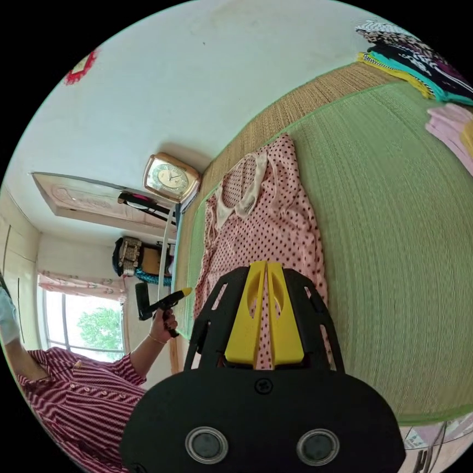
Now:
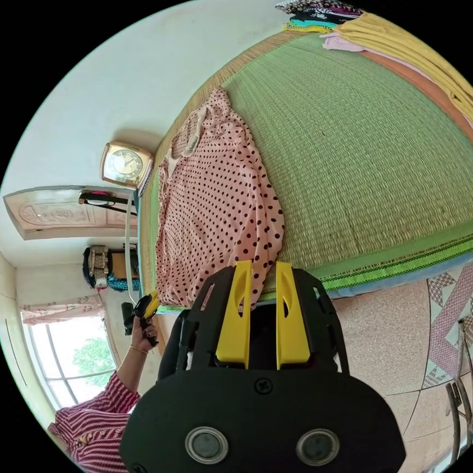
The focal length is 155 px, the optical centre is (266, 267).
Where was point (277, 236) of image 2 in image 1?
hidden
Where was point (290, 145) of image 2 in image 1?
[359, 297]
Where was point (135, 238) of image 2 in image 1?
[170, 239]
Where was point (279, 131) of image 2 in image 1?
[352, 266]
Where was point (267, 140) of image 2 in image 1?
[337, 271]
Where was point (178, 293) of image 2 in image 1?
hidden
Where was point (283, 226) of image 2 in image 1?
hidden
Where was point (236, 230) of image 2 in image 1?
hidden
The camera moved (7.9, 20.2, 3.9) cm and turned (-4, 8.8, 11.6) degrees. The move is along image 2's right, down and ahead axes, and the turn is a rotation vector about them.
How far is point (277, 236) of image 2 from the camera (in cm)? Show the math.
In image 1: hidden, so can't triangulate
Estimated depth ≈ 20.5 cm
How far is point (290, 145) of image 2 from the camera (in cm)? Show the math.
In image 1: (359, 297)
Lens distortion: too large to triangulate
Estimated depth ≈ 20.6 cm
